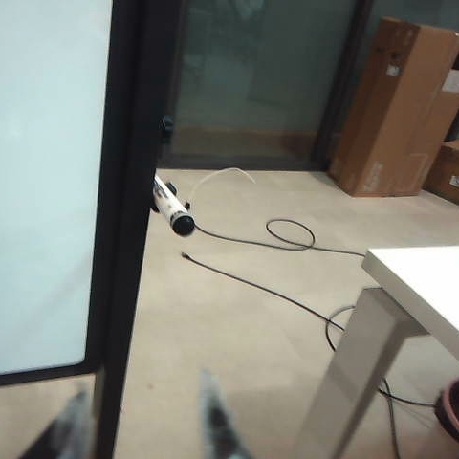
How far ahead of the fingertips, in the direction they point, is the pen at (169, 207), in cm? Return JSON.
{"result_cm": 19.5}
